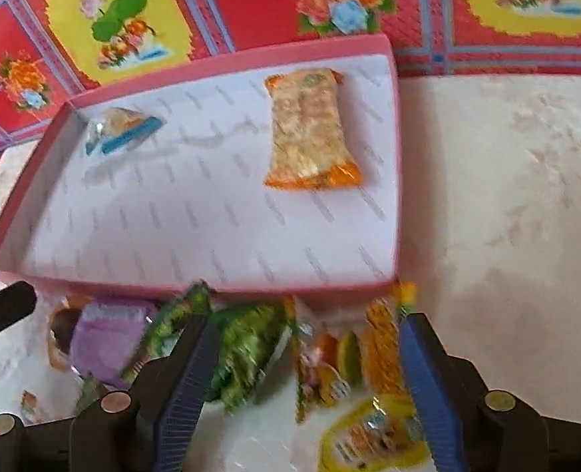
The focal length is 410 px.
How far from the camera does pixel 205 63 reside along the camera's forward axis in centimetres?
27.5

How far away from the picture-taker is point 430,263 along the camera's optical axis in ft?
0.60

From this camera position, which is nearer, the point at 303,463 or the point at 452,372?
the point at 452,372

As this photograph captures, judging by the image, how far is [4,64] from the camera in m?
0.28

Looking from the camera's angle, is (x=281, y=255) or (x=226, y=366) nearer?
(x=226, y=366)

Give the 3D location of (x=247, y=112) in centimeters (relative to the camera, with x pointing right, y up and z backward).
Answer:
(-3.1, 8.6, -27.4)

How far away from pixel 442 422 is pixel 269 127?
0.722 feet

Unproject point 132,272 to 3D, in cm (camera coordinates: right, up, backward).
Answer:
(-9.4, -2.2, -23.0)

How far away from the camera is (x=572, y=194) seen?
174mm

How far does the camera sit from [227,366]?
155 millimetres

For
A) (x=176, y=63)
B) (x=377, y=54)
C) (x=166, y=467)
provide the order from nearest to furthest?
(x=166, y=467)
(x=377, y=54)
(x=176, y=63)

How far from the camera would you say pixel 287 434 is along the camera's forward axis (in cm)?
16.0

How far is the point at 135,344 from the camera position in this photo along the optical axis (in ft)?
0.61

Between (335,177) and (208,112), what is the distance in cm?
13.3

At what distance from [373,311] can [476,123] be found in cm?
14.2

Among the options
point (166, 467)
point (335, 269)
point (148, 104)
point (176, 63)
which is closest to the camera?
point (166, 467)

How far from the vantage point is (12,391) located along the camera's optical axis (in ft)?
0.69

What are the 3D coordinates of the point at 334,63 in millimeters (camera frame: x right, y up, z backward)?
(29, 116, -258)

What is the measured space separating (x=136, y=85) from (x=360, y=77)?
0.18m

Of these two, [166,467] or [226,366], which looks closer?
[166,467]

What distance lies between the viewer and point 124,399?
7.7 centimetres

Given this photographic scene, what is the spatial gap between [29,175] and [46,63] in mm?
97

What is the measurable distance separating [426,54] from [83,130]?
0.966ft
